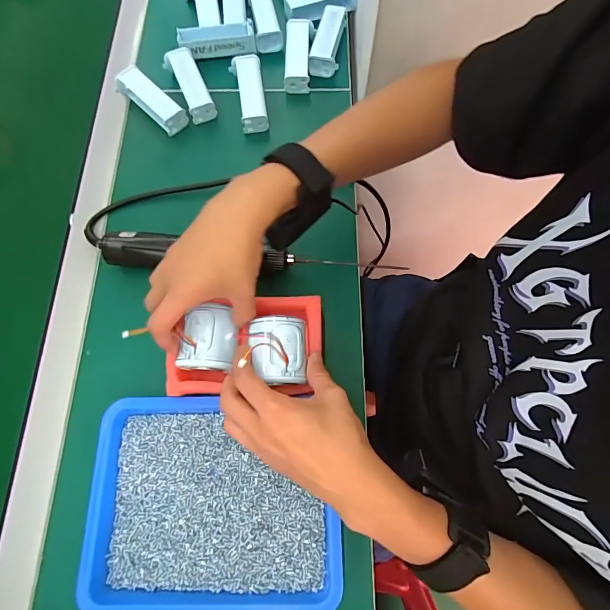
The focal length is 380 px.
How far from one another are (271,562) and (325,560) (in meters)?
0.046

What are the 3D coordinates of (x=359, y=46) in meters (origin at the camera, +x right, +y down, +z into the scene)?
(0.092, -0.435, 0.636)

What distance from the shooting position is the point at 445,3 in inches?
15.54

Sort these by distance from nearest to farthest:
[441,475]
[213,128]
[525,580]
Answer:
1. [525,580]
2. [441,475]
3. [213,128]

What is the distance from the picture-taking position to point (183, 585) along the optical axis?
32.3cm

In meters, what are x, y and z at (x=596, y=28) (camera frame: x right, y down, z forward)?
(0.167, -0.159, 0.217)

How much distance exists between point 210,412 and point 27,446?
0.770 ft

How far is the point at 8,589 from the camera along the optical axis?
0.358m

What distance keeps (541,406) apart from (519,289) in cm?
9.4

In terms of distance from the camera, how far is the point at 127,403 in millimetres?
356

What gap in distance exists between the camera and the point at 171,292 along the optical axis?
30.0 centimetres

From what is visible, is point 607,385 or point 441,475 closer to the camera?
point 607,385

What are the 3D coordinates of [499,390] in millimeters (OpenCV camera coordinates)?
(163, 71, 315)

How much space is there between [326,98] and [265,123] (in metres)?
0.112

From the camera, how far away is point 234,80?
52.0cm

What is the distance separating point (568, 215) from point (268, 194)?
0.209 m

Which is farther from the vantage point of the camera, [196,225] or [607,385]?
[196,225]

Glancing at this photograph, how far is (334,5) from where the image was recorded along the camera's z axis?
52.1 centimetres

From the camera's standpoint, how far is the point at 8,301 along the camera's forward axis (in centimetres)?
134.6

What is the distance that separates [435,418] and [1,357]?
1572mm

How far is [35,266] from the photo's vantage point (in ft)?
4.517

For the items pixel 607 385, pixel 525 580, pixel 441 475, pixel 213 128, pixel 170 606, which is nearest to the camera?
pixel 607 385

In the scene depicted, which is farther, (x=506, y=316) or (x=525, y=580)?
(x=506, y=316)
